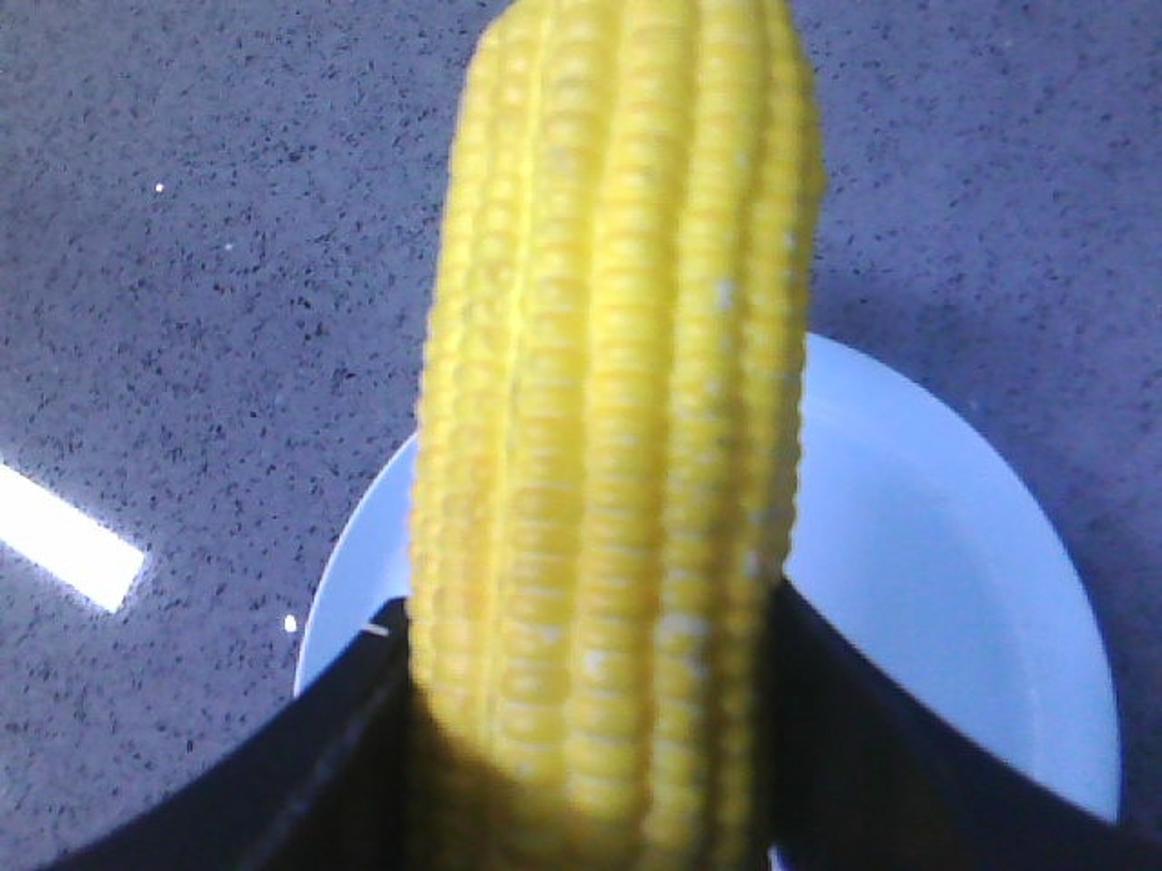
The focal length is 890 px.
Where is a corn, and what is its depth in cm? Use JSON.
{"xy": [603, 498], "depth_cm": 8.6}
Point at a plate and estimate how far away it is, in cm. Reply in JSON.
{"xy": [926, 552], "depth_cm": 21.6}
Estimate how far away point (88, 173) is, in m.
0.35
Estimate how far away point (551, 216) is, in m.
0.09
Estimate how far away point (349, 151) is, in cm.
32.0
